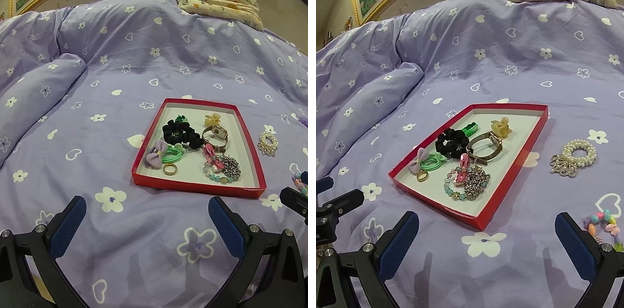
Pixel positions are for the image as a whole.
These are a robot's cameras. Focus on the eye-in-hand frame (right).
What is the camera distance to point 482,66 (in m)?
0.542

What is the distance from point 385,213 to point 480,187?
0.132 meters

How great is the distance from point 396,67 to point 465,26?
47.9 cm

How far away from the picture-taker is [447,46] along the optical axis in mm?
593

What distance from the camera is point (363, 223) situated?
178mm

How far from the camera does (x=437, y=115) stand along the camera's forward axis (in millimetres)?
478

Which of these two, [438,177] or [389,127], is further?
[389,127]

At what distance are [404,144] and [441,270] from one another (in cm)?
34.2

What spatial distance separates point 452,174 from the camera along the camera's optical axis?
0.264m

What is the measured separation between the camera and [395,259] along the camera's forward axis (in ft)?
0.234

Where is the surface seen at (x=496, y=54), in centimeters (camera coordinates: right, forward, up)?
(8.5, 50.9, 36.5)

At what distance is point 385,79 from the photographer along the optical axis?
0.630 meters

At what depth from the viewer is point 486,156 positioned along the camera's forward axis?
261 millimetres

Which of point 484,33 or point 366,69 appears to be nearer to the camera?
point 484,33

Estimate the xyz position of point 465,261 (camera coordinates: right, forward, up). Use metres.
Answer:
(-0.006, 0.124, -0.096)

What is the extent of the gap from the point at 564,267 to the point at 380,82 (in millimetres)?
834

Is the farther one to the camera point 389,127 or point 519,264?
point 389,127
